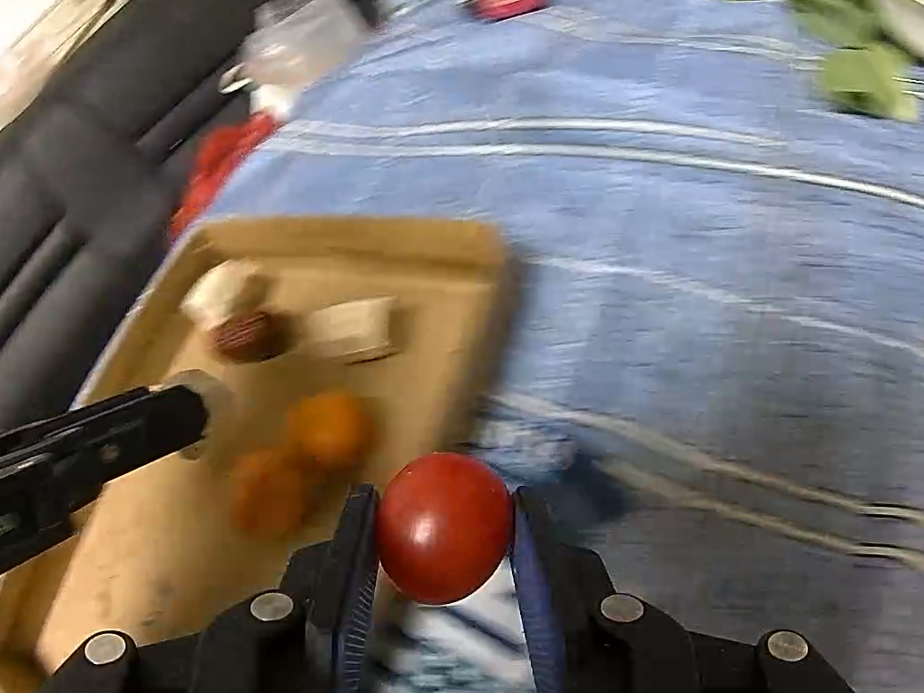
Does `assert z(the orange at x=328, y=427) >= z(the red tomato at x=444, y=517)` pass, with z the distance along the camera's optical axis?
Yes.
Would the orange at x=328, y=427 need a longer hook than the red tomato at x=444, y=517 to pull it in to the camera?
Yes.
